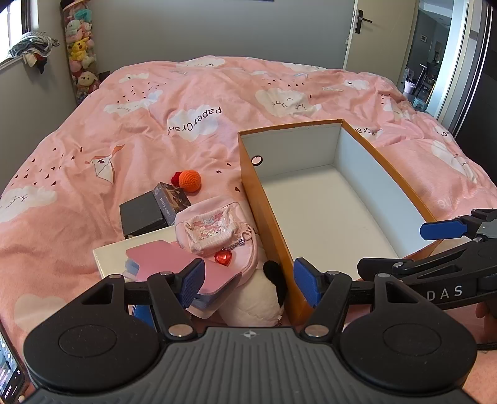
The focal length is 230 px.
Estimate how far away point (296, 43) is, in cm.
157.1
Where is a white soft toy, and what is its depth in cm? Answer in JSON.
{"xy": [258, 301], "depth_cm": 23.1}
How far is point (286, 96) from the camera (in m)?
0.691
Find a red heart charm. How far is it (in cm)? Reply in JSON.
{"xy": [223, 258], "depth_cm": 24.1}
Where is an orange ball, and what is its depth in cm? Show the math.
Location: (190, 179)
Opposite edges: (182, 189), (194, 170)
Size in pixels = sqrt((194 - 182)**2 + (189 - 170)**2) = 22 px
Real size ~ 4.0 cm
Distance = focal length * real size / size in pixels = 230 * 4.0 / 22 = 41.8 cm
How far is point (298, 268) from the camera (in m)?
0.123
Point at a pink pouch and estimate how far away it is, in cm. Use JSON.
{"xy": [217, 227], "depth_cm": 26.3}
